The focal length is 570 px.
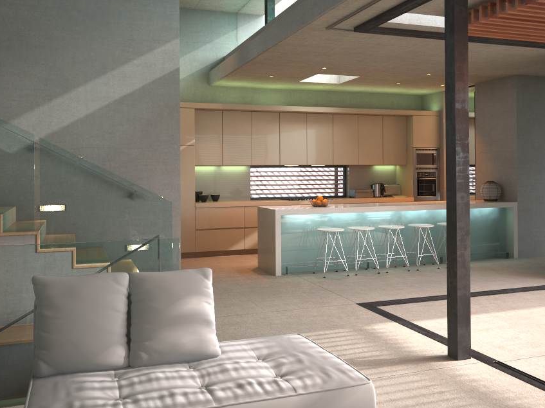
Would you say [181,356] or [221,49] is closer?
[181,356]

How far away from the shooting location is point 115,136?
6.99m

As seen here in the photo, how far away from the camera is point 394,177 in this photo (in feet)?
37.3

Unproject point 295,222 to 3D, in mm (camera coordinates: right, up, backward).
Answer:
(317, -259, -8013)

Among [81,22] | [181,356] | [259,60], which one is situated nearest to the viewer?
[181,356]

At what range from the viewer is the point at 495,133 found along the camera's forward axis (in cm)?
947

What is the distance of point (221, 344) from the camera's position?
11.4 ft

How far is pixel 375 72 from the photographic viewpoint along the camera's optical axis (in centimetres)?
869

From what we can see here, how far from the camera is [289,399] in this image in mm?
2660

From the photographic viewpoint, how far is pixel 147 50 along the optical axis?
7055mm

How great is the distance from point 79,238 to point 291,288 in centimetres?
258

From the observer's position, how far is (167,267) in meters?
3.83

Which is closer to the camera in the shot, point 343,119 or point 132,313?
point 132,313

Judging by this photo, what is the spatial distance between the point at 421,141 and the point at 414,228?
9.98 feet

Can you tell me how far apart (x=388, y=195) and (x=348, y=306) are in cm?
551

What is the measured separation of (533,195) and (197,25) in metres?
6.37

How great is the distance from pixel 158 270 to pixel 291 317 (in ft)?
6.98

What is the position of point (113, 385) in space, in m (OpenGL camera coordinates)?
(-0.76, -0.87, -2.80)

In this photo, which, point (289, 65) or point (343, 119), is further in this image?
point (343, 119)

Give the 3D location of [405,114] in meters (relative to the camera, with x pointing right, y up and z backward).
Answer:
(2.53, 1.70, -10.68)

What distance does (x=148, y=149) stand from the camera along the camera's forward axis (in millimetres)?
7128

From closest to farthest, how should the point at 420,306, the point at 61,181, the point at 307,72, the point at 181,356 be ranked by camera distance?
the point at 181,356 → the point at 61,181 → the point at 420,306 → the point at 307,72

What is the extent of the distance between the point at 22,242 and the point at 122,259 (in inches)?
85.5
